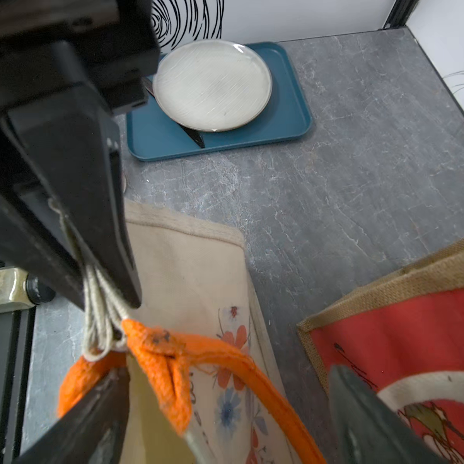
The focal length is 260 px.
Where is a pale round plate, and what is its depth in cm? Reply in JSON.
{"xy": [212, 79], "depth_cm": 46.5}
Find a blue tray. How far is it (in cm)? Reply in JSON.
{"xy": [157, 139], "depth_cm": 42.9}
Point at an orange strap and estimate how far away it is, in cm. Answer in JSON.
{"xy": [165, 352], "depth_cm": 8.6}
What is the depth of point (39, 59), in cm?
6.0
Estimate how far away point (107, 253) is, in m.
0.090
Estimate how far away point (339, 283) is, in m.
0.347
